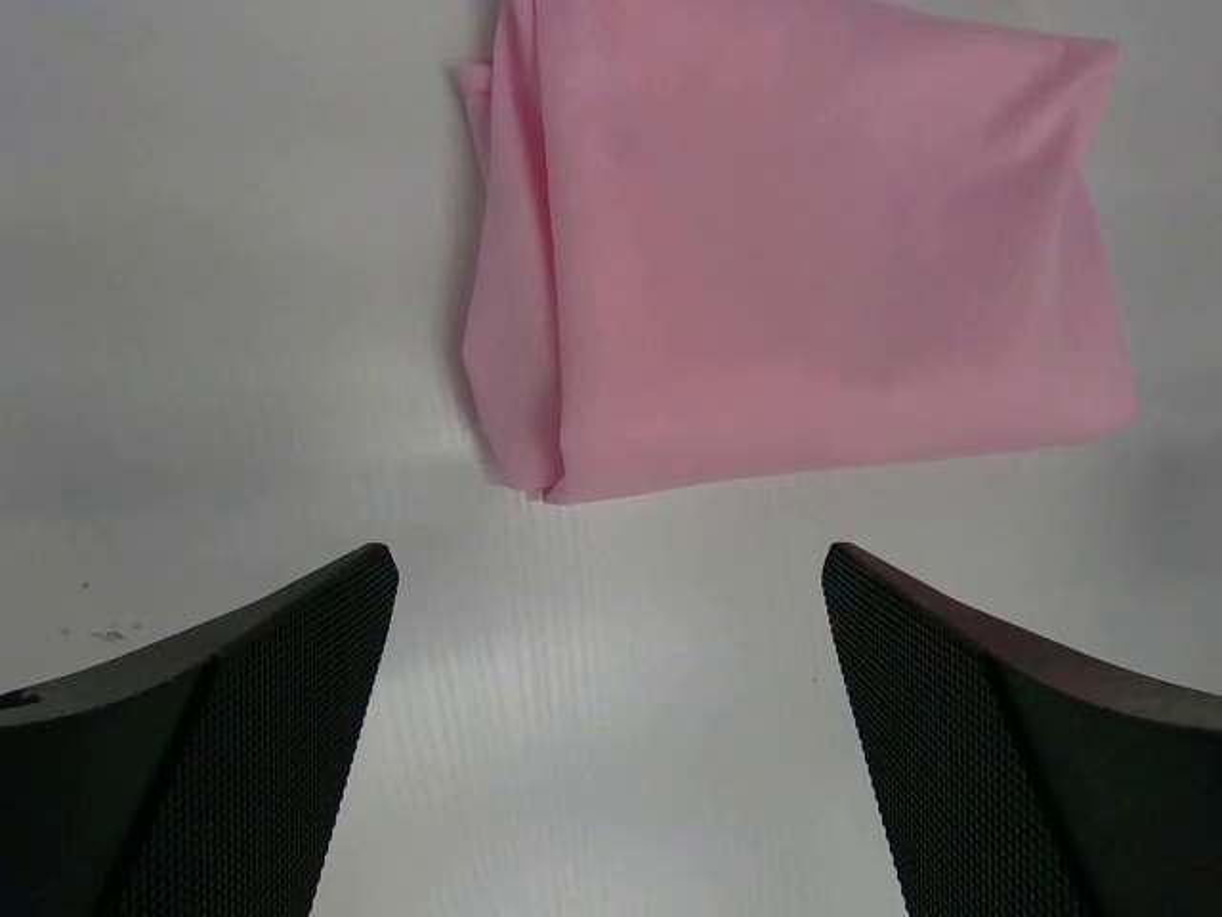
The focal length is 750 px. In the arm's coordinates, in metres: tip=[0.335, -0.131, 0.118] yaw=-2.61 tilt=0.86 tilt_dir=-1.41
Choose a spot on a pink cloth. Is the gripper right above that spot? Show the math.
Pink cloth: pixel (791, 230)
Going straight down, the gripper lands at: (484, 492)
Error right in the picture: about 0.101 m
Error up in the picture: about 0.088 m
Picture right, in the arm's axes = (cos(yaw), sin(yaw)) = (cos(-2.61), sin(-2.61)) = (-0.862, -0.507)
Picture up, in the arm's axes = (-sin(yaw), cos(yaw)) = (0.507, -0.862)
Move = error right * picture right + error up * picture up = 0.101 * (-0.862, -0.507) + 0.088 * (0.507, -0.862) = (-0.042, -0.127) m
Goal = tip + move = (0.335, -0.131) + (-0.042, -0.127) = (0.293, -0.258) m
Distance to move = sqrt((-0.042)^2 + (-0.127)^2) = 0.134 m
Lined up (within 0.02 m)? 0.134 >= 0.02, so no
